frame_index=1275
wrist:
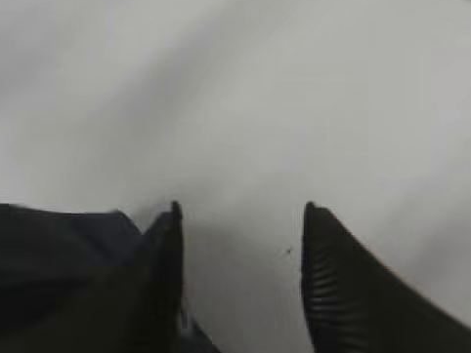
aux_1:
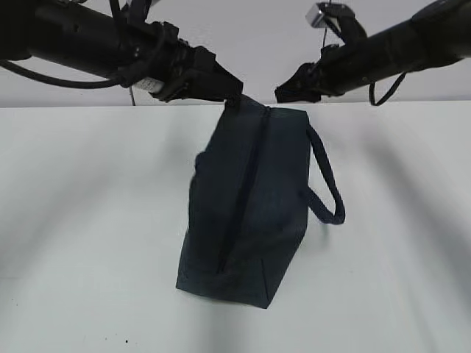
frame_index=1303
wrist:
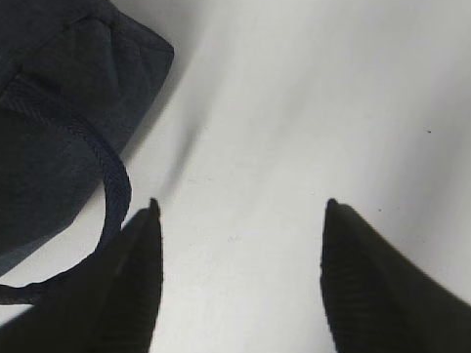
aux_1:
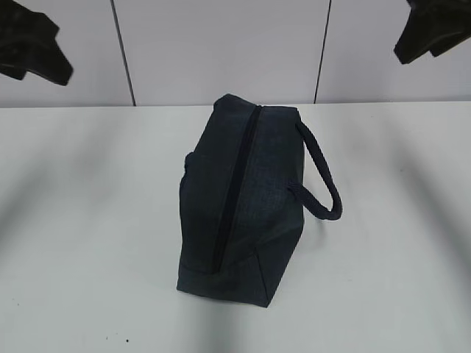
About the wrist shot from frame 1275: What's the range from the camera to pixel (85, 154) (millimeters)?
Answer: 340
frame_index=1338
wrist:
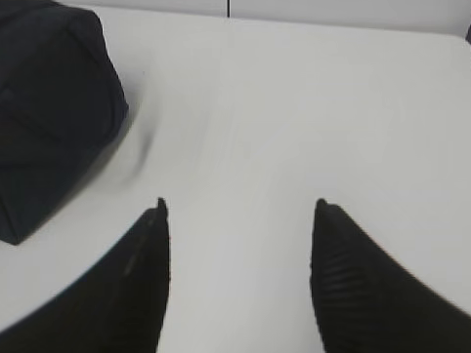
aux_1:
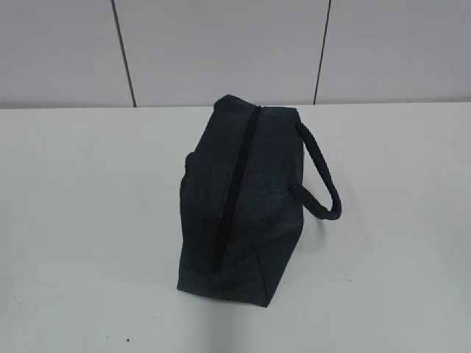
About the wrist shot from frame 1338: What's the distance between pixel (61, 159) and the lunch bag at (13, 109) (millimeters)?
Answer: 88
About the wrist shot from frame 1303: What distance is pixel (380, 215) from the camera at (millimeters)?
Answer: 385
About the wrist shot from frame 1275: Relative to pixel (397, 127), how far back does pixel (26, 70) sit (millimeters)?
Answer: 123
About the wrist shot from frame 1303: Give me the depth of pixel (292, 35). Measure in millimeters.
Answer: 388
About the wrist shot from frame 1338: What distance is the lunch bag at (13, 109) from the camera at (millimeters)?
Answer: 428
